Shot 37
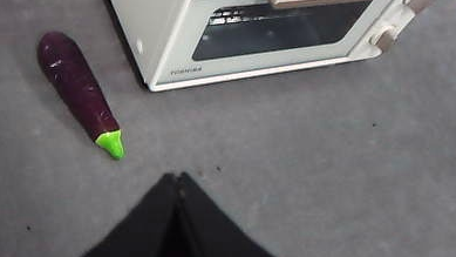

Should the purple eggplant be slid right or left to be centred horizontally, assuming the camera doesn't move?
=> right
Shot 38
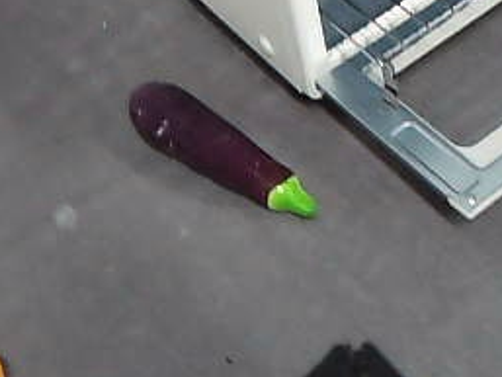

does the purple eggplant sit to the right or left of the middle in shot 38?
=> left
